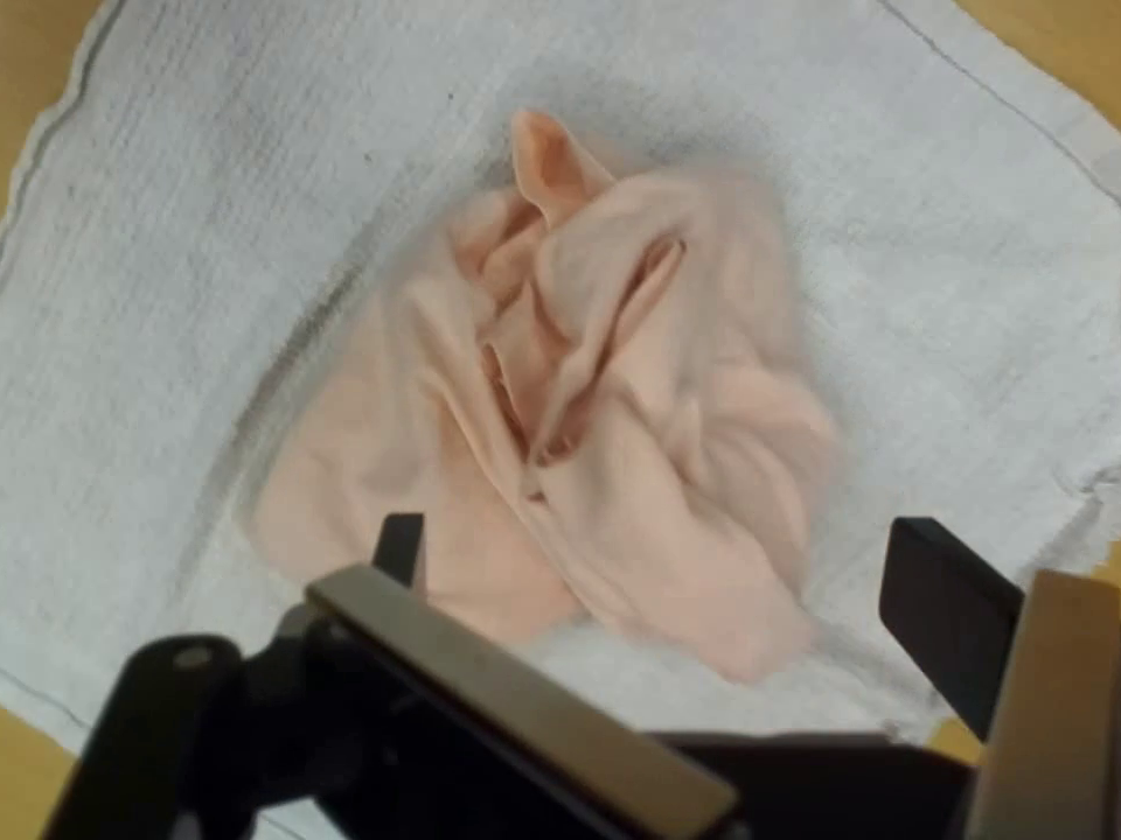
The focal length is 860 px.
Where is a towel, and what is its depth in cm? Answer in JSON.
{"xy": [568, 404], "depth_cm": 31.0}
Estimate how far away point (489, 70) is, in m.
0.292
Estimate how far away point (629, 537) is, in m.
0.322
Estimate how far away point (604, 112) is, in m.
0.294
